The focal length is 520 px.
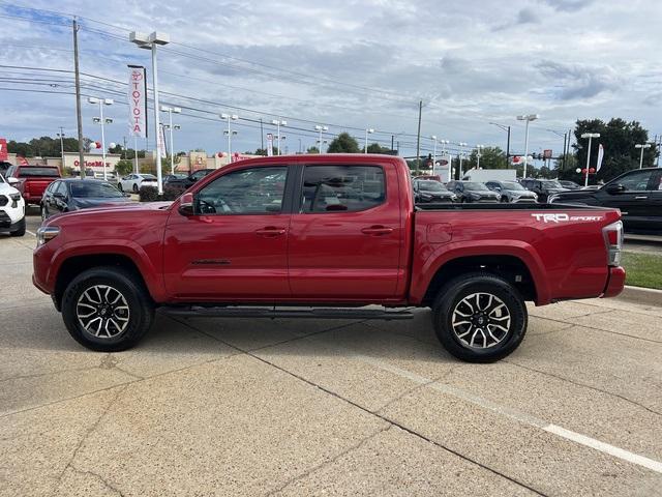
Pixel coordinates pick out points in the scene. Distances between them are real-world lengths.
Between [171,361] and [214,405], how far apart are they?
42.9 inches

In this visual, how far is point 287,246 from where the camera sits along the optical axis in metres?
4.68

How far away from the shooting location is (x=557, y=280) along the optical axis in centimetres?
457

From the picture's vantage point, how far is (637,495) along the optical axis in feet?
9.18

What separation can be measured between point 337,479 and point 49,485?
159 centimetres

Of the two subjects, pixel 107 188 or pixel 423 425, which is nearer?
pixel 423 425

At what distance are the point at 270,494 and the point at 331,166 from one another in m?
2.94

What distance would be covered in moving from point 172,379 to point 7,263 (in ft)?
24.0

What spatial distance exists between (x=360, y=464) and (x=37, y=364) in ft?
10.5

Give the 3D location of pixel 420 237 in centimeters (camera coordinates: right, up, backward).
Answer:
(79, 10, -461)

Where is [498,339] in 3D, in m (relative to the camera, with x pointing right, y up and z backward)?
(1.50, -0.81, -4.67)

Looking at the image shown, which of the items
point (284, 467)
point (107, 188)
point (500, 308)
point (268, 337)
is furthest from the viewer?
point (107, 188)

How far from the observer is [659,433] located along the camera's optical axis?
3.46 meters

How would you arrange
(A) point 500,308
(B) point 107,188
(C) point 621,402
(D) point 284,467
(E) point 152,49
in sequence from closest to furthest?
(D) point 284,467
(C) point 621,402
(A) point 500,308
(B) point 107,188
(E) point 152,49

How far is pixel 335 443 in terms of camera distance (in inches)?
130

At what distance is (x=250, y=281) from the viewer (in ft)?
15.6

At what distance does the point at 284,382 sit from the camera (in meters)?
4.26

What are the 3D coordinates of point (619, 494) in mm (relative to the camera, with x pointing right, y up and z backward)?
(1550, -1322, -2803)

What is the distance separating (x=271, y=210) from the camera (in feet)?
15.7

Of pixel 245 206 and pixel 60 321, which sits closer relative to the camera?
pixel 245 206

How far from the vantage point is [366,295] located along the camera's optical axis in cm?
477

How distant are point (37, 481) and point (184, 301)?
2.26 meters
